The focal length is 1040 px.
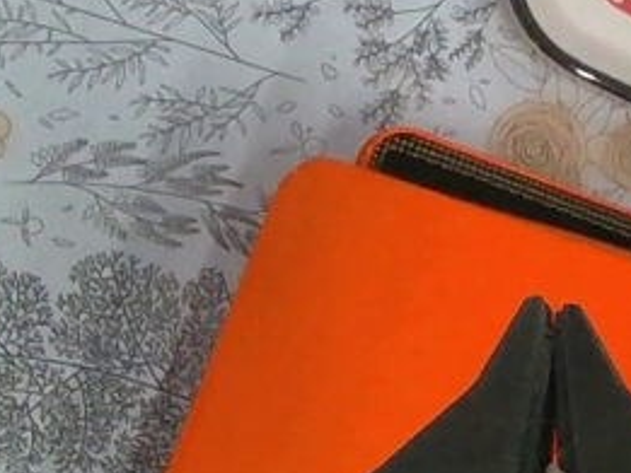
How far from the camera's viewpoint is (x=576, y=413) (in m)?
0.099

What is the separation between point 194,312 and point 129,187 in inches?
1.94

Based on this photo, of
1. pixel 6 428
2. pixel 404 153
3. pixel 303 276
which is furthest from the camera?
pixel 6 428

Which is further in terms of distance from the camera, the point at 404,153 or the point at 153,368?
the point at 153,368

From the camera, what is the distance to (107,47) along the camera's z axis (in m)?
0.391

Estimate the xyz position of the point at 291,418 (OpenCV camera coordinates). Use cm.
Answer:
(-0.4, 4.5, 27.0)

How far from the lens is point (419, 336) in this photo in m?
0.263

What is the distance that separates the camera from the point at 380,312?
26.7 cm

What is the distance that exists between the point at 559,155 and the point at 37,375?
199mm

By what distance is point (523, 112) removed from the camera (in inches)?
15.60

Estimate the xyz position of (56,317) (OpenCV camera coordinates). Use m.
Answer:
(-0.083, 0.027, 0.382)

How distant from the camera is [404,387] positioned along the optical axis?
262 millimetres

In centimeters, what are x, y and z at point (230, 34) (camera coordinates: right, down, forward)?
(-2.9, -7.4, 39.4)

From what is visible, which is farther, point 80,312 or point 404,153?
point 80,312

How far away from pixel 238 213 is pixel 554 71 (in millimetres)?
132

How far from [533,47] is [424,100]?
49 millimetres

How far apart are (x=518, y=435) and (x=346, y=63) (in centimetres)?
31.2

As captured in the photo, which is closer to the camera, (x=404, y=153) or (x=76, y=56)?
(x=404, y=153)

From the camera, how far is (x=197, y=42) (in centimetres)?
39.3

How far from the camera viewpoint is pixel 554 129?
0.396m

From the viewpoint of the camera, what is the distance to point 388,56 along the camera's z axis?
396 millimetres

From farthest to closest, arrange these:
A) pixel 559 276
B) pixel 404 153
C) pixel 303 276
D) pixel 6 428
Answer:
pixel 6 428
pixel 404 153
pixel 303 276
pixel 559 276

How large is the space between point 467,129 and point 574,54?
0.172 ft
